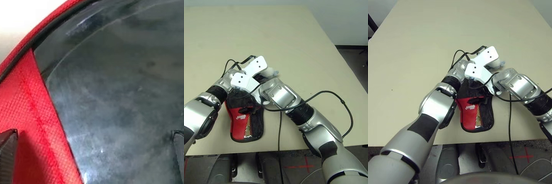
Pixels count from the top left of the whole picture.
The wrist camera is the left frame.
Q1. Length of the straight line joining point column 88, row 126 and the paddle near column 172, row 93? Reply in plain English.
A1. The real-world distance between point column 88, row 126 and the paddle near column 172, row 93 is approximately 4.9 centimetres.

Q2. Length of the straight line joining point column 169, row 22 and point column 157, row 94? Reply in plain English.
A2. The real-world distance between point column 169, row 22 and point column 157, row 94 is approximately 3.8 centimetres.

Q3. Length of the straight line joining point column 107, row 116 and point column 76, row 174? Reply in plain English.
A3. The real-world distance between point column 107, row 116 and point column 76, row 174 is approximately 3.6 centimetres.

Q4. Length of the straight line joining point column 126, row 64 and point column 82, row 21? Reply in plain English.
A4. The real-world distance between point column 126, row 64 and point column 82, row 21 is approximately 3.2 centimetres.

Q5. How far does the camera sit from the paddle near column 172, row 93? Reply in plain English.
A5. Measured from the camera, the paddle near column 172, row 93 is 15.3 centimetres away.

